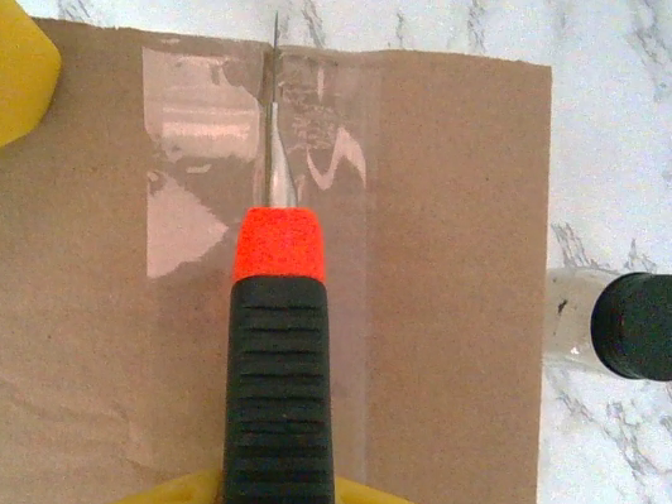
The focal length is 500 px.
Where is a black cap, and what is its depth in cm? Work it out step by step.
Location: (630, 318)
Edge pixels: (631, 274), (631, 378)
Size in the image = 378 - 274 = 104 px
Real size: about 4.1 cm
Distance from the camera = focal length * real size / size in the image = 500 * 4.1 / 104 = 19.7 cm
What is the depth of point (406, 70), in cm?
9.9
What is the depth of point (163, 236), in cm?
9.5
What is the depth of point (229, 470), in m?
0.060
